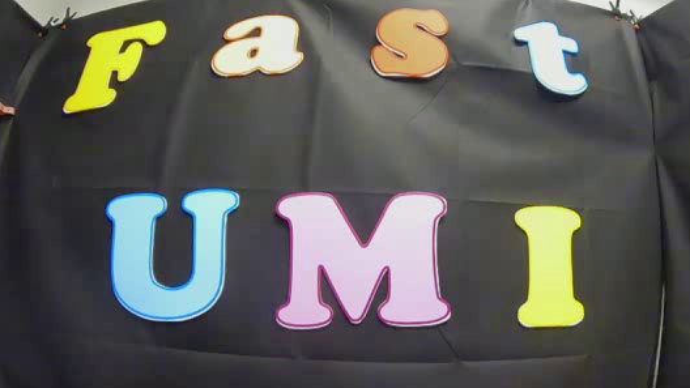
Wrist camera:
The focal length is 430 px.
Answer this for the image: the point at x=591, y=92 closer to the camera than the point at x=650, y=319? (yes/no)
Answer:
No.
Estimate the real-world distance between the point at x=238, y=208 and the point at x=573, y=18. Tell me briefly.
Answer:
I'd say 1.117 m.
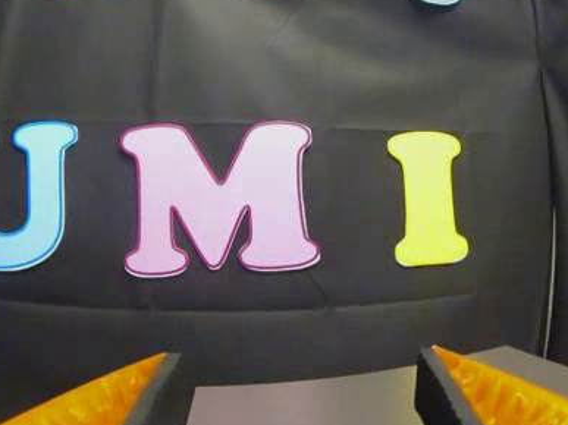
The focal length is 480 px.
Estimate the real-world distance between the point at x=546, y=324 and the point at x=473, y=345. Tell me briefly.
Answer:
I'd say 0.194 m.
